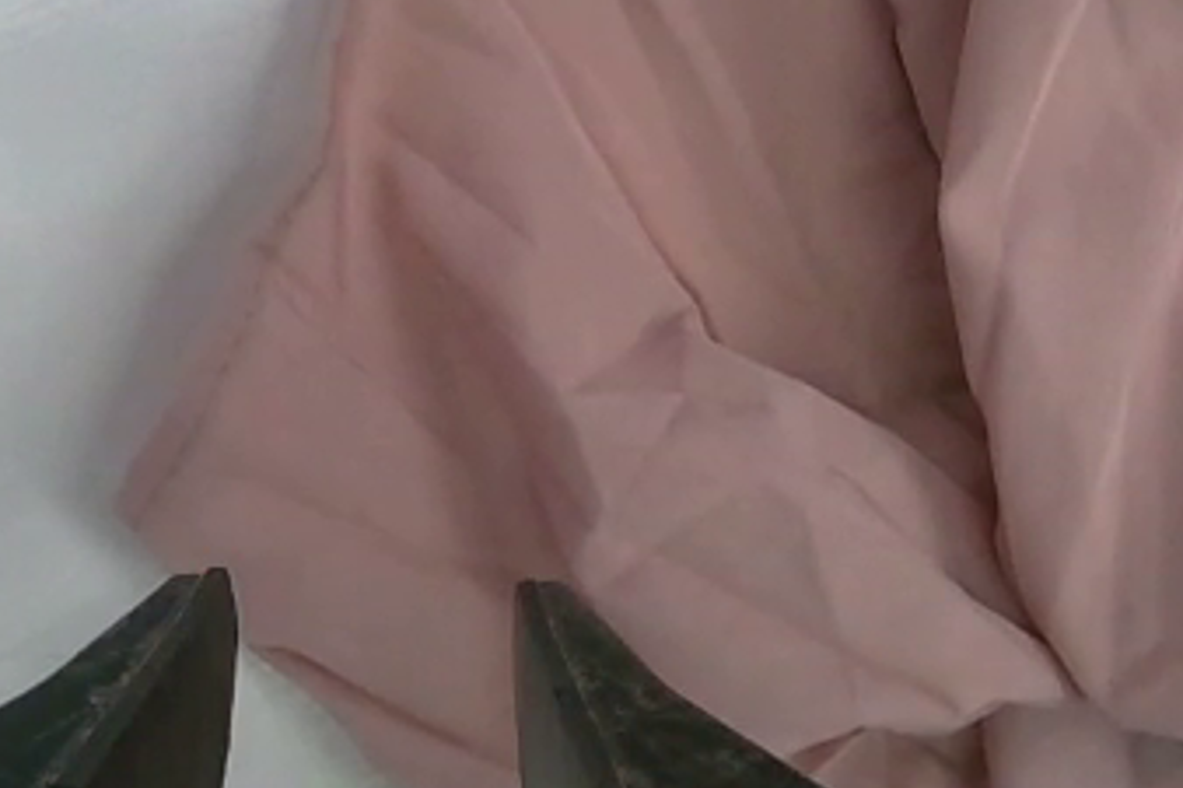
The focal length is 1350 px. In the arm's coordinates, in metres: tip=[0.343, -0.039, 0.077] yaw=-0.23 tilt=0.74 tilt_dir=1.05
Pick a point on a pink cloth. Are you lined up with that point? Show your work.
Pink cloth: pixel (915, 215)
Where the gripper would land if it went straight down: (278, 470)
Offset right in the picture: about 0.107 m
Offset up in the picture: about 0.036 m
Picture right, in the arm's axes = (cos(yaw), sin(yaw)) = (cos(-0.23), sin(-0.23)) = (0.974, -0.228)
Picture up, in the arm's axes = (-sin(yaw), cos(yaw)) = (0.228, 0.974)
Move = offset right * picture right + offset up * picture up = 0.107 * (0.974, -0.228) + 0.036 * (0.228, 0.974) = (0.112, 0.011) m
Goal = tip + move = (0.343, -0.039) + (0.112, 0.011) = (0.455, -0.028) m
Distance to move = sqrt(0.112^2 + 0.011^2) = 0.113 m
Lined up (within 0.02 m)? 0.113 >= 0.02, so no
